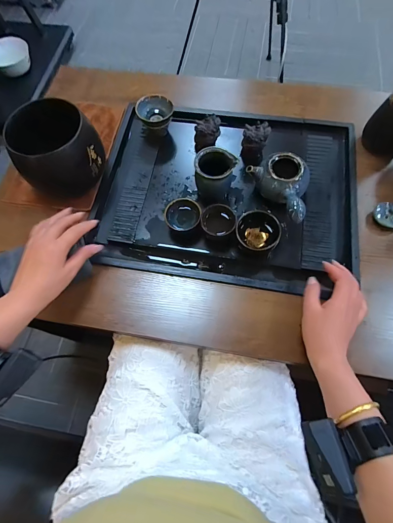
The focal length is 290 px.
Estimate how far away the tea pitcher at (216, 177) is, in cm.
52.7
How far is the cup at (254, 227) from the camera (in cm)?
49.7
